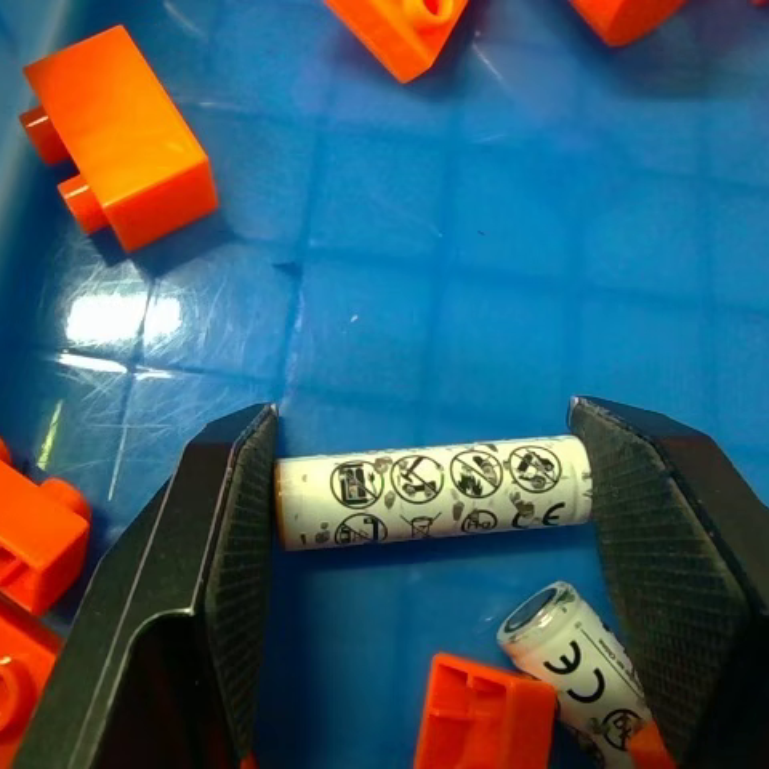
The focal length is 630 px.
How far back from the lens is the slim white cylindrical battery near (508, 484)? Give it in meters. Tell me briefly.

The range from the camera to the slim white cylindrical battery near (508, 484) is 0.095 m.

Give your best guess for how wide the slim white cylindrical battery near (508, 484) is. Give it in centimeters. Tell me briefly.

The estimated width of the slim white cylindrical battery near (508, 484) is 1.3 cm.

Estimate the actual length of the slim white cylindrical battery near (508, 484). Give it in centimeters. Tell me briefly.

Along its longest axis, the slim white cylindrical battery near (508, 484) measures 4.6 cm.

